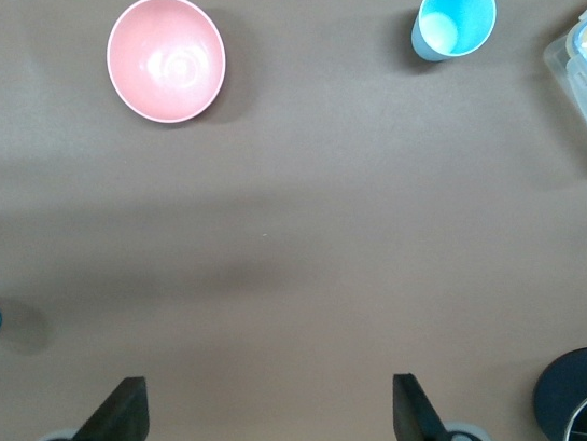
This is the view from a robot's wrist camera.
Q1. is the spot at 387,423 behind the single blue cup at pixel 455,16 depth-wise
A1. yep

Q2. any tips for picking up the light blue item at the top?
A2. grip it gently by the sides

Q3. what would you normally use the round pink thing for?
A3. holding or serving food

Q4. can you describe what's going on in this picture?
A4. it's a view down onto a plain greyish-brown surface with a few items spread around the edges, including a pink bowl, a light blue cup and part of a clear container. a dark round object is cut off at the lower right, and two dark gripper fingers poke in from the bottom. the middle of the surface is mostly empty.

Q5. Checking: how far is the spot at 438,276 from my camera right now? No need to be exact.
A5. Judging by eye, the spot at 438,276 is 22 inches from the camera.

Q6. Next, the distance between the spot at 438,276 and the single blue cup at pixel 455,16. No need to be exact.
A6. The actual distance between the spot at 438,276 and the single blue cup at pixel 455,16 is close to 12 inches.

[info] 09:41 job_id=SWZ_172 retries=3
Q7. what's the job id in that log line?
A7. SWZ_172

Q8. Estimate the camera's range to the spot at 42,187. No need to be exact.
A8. Seen from the camera, the spot at 42,187 lies at a depth of 22 inches.

